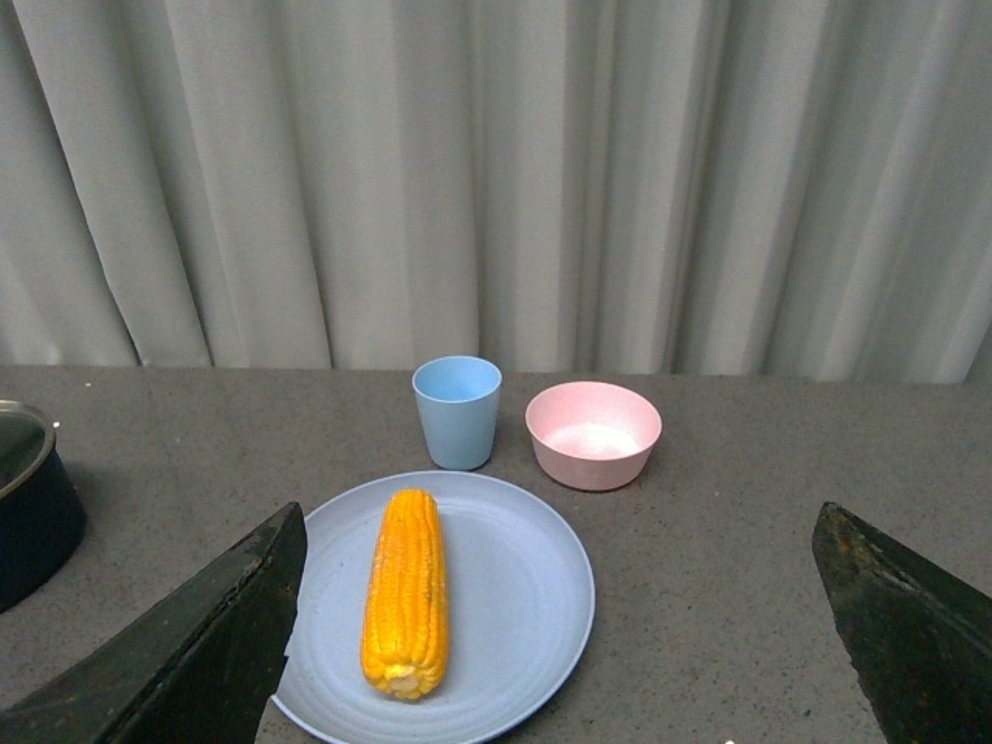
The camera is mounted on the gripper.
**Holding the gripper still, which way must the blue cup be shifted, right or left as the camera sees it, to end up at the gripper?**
right

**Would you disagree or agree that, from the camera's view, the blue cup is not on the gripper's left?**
disagree

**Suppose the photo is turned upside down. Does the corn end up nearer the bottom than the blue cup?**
no

